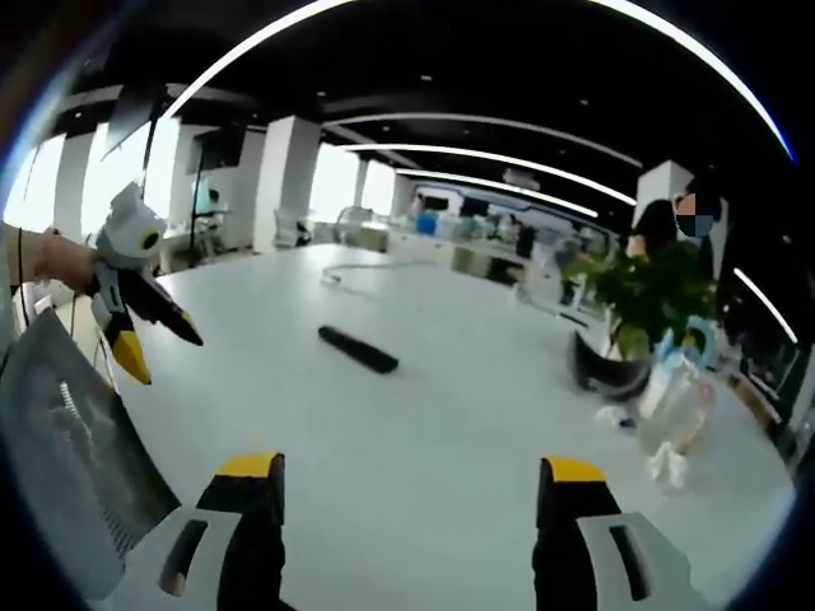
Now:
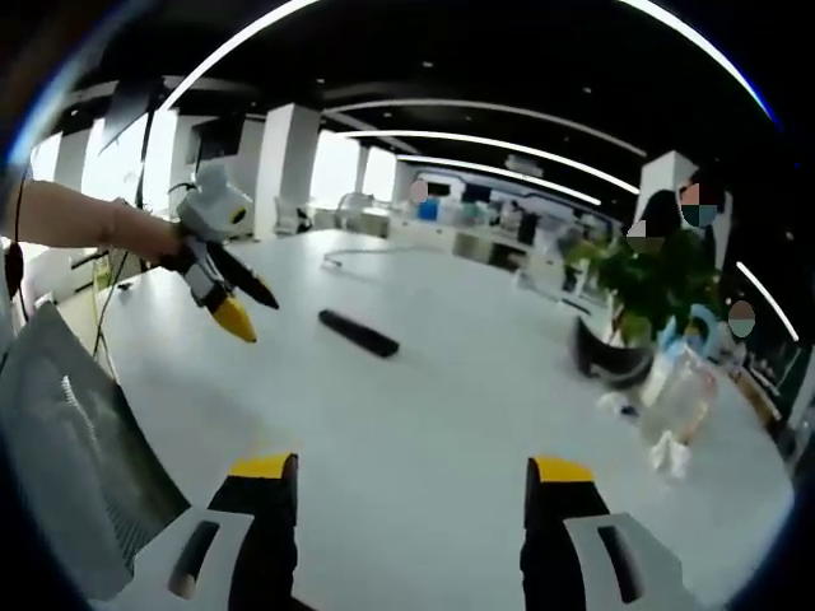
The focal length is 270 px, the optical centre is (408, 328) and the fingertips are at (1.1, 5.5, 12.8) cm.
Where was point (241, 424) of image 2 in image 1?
[239, 438]
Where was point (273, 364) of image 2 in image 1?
[271, 379]
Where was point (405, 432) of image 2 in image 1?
[403, 446]
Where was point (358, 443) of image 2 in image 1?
[355, 456]
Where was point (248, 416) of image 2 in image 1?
[246, 430]
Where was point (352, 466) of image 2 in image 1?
[348, 478]
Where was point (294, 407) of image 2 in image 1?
[292, 421]
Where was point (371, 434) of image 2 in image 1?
[369, 448]
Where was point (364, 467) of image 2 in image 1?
[361, 479]
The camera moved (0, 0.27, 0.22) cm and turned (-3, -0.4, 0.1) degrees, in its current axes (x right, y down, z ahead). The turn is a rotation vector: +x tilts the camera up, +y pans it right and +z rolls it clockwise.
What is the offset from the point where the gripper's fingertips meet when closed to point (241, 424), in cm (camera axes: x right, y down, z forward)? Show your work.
In image 1: (239, 438)
Lens distortion: too large to triangulate
Estimated depth ≈ 21.9 cm
Right of the camera ≈ -16.5 cm
Down from the camera ≈ 9.6 cm
From the fingertips = (right, down, depth) - fingertips = (-16.5, 9.6, 21.9) - (1.1, 5.5, 12.8) = (-17.6, 4.1, 9.1) cm
Would the fingertips close on that exact spot? no
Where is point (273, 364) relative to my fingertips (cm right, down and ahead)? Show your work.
In image 1: (271, 379)
Lens distortion: small
Without the rotation = (271, 379) rotated by (3, 0.4, -0.1) degrees = (275, 365)
Shift in x = 275 - 273 = 2 px, too small to triangulate
Estimated depth ≈ 31.2 cm
Right of the camera ≈ -17.2 cm
Down from the camera ≈ 4.6 cm
From the fingertips = (right, down, depth) - fingertips = (-17.2, 4.6, 31.2) - (1.1, 5.5, 12.8) = (-18.3, -0.9, 18.4) cm
Would the fingertips close on that exact spot? no
